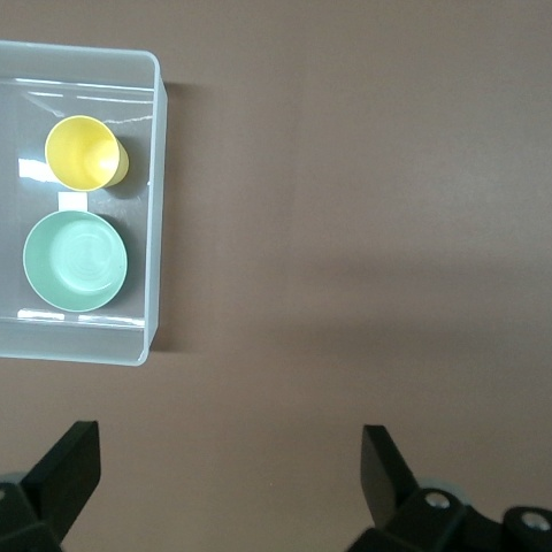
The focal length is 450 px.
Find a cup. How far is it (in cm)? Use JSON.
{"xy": [83, 151], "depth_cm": 53.3}
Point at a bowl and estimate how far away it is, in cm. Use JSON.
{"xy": [74, 261], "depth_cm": 56.1}
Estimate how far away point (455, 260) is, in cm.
57.6
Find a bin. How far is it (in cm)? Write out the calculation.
Pixel: (154, 206)
Edges: (26, 357), (38, 44)
Size in the image = √((38 − 26)² + (357 − 44)²) = 313 px
Real size ≈ 32.3 cm
Distance from the camera = focal length × real size / size in the image = 450 × 32.3 / 313 = 46.4 cm
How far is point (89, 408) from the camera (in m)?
0.592
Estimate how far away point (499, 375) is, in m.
0.601
